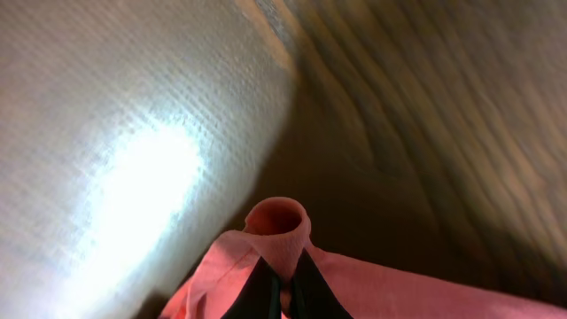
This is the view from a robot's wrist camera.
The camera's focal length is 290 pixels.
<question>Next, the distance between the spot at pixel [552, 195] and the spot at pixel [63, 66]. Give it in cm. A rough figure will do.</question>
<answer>30 centimetres.</answer>
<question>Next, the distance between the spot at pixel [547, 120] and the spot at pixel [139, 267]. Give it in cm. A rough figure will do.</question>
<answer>27 centimetres.</answer>
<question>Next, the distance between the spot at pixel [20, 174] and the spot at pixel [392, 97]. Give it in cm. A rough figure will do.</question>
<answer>21 centimetres.</answer>
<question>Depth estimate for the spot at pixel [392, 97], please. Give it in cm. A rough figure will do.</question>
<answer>16 centimetres.</answer>
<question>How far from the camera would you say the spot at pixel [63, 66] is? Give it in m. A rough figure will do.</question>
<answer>0.14 metres.</answer>
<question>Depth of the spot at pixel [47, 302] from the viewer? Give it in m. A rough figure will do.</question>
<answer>0.19 metres.</answer>
